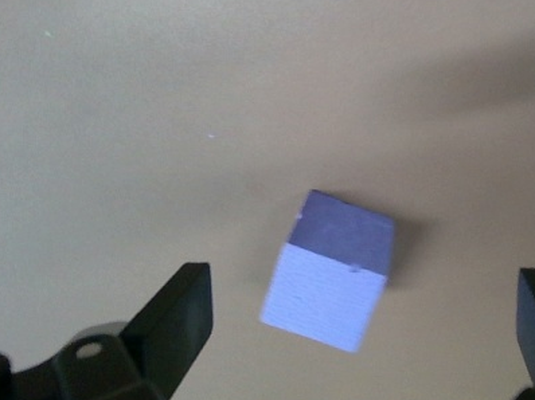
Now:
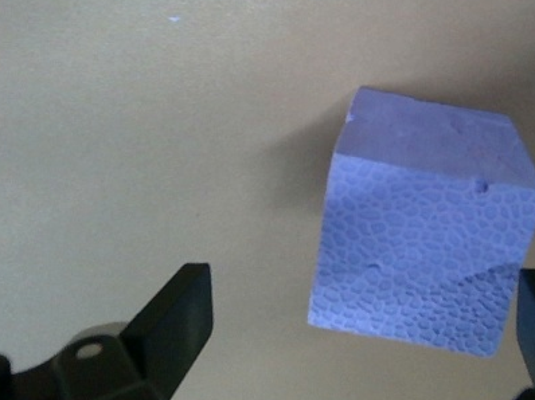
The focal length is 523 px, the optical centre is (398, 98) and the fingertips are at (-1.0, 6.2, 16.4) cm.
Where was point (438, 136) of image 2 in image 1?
[346, 232]
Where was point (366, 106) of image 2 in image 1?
[311, 207]
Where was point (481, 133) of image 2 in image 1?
[370, 232]
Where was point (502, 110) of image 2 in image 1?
[390, 213]
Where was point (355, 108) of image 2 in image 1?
[305, 208]
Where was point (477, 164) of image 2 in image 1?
[359, 254]
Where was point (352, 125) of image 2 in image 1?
[300, 222]
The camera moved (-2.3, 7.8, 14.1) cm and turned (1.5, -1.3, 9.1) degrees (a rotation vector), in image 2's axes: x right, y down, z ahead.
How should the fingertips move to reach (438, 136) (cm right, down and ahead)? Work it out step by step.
Match in image 1: (346, 232)
Lens distortion: small
Corrected for the turn = (346, 232) rotated by (-1.5, 1.3, -9.1) degrees = (381, 252)
Parallax in y = 252 − 136 = 116 px
Pixels from centre = 252 − 98 = 154 px
Depth = (focal length × move down − pixels from centre × move ahead) ÷ parallax = (523 × 7.8 − 154 × 14.1) ÷ 116 = (4079.4 − 2171.4) ÷ 116 = 1908 ÷ 116 = 16.4 cm
Right of the camera = (x − centre x) × depth ÷ focal length = (438 − 398) × 16.4 ÷ 523 = 1.3 cm
Down from the camera = (y − centre y) × depth ÷ focal length = (136 − 98) × 16.4 ÷ 523 = 1.2 cm
Offset = (right, down, depth) − fingertips = (1.3, 1.2, 16.4) − (-1.0, 6.2, 16.4) = (2.3, -5.0, 0.0) cm
Is that point where the fingertips would close? no
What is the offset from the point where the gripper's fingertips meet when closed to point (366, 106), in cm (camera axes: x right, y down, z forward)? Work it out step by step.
Match in image 1: (311, 207)
Lens distortion: small
Corrected for the turn = (311, 207) rotated by (-1.5, 1.3, -9.1) degrees = (342, 232)
Parallax in y = 232 − 106 = 126 px
Pixels from centre = 232 − 98 = 134 px
Depth = (focal length × move down − pixels from centre × move ahead) ÷ parallax = (523 × 7.8 − 134 × 14.1) ÷ 126 = (4079.4 − 1889.4) ÷ 126 = 2190 ÷ 126 = 17.4 cm
Right of the camera = (x − centre x) × depth ÷ focal length = (366 − 398) × 17.4 ÷ 523 = -1.1 cm
Down from the camera = (y − centre y) × depth ÷ focal length = (106 − 98) × 17.4 ÷ 523 = 0.3 cm
Offset = (right, down, depth) − fingertips = (-1.1, 0.3, 17.4) − (-1.0, 6.2, 16.4) = (-0.1, -5.9, 1.0) cm
Is that point where the fingertips would close? no
